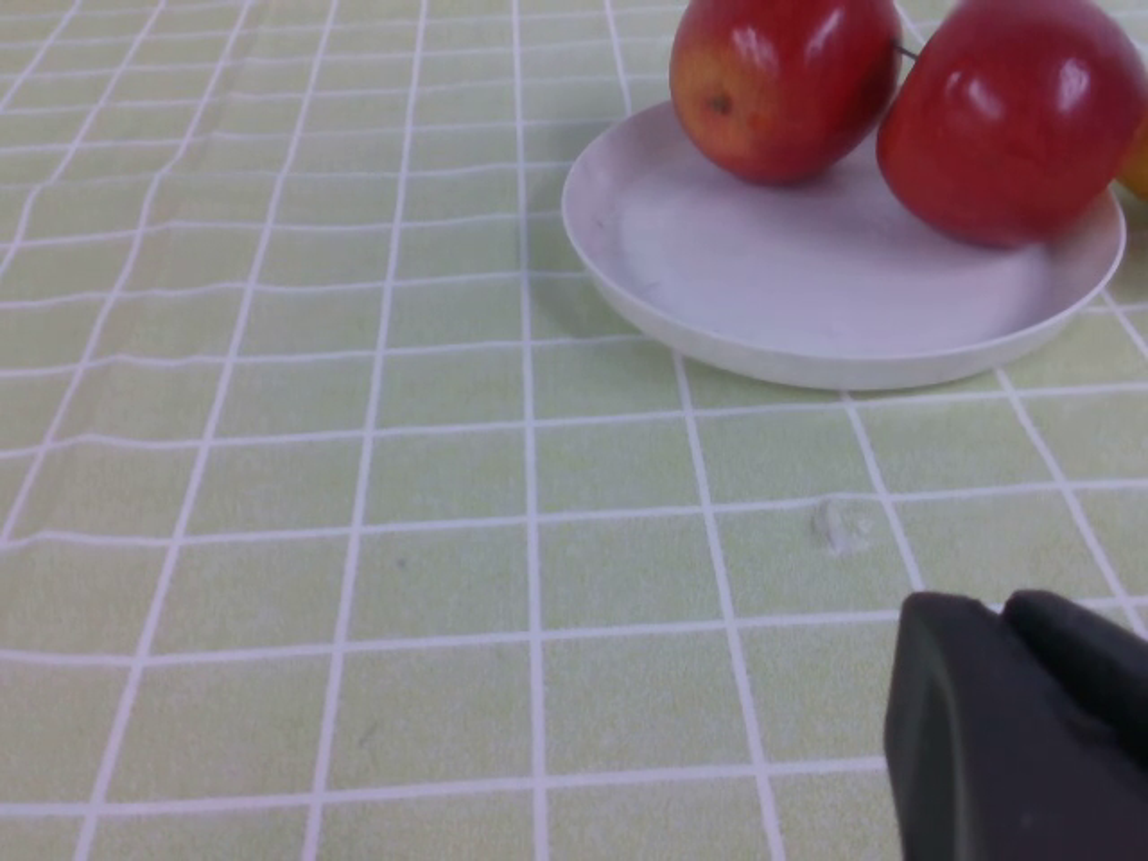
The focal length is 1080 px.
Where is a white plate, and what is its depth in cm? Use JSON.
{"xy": [754, 268], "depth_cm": 37.7}
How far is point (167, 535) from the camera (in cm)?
29.8
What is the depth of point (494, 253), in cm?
39.5
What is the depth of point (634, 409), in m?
0.327
